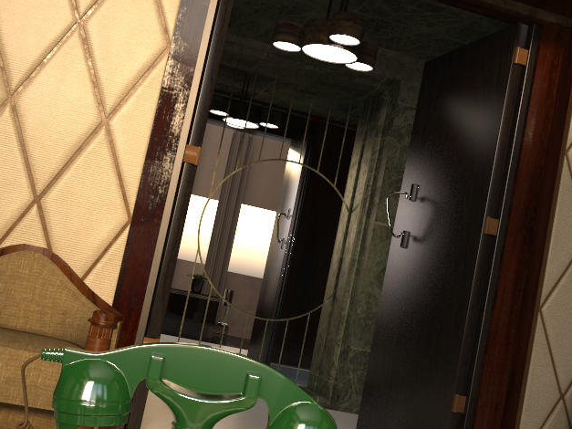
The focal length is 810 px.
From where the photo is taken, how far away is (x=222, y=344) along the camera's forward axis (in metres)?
4.58

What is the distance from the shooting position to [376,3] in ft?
12.9

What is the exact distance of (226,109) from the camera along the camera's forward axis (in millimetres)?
4651

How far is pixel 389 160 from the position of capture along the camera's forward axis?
454 centimetres

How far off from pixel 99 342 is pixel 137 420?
0.78 m

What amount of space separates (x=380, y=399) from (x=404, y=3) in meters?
1.85

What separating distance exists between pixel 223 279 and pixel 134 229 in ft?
6.25

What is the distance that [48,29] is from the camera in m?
2.56

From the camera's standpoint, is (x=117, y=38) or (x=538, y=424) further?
(x=538, y=424)

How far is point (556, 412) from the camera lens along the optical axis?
2.95 m

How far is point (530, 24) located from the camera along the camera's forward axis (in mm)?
3181

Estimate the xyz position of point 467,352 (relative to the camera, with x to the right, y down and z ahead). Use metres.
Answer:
(0.68, 0.52, 3.07)

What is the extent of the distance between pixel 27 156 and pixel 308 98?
8.18 feet

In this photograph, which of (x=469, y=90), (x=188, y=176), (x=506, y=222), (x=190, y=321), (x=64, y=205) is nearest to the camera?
(x=64, y=205)

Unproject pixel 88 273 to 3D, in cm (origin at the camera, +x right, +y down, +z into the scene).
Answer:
(-63, 19, 257)

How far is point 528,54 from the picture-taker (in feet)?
10.4

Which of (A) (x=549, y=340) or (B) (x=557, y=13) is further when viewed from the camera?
(B) (x=557, y=13)

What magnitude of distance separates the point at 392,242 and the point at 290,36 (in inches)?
41.9

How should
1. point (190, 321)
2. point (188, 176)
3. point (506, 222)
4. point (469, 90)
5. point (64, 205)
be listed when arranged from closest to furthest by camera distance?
point (64, 205) → point (188, 176) → point (506, 222) → point (469, 90) → point (190, 321)

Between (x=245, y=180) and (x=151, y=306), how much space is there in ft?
6.45

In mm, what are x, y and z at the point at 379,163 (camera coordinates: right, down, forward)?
(530, -289, 4613)

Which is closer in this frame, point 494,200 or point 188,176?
point 188,176

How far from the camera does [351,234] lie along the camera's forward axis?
4.70 m
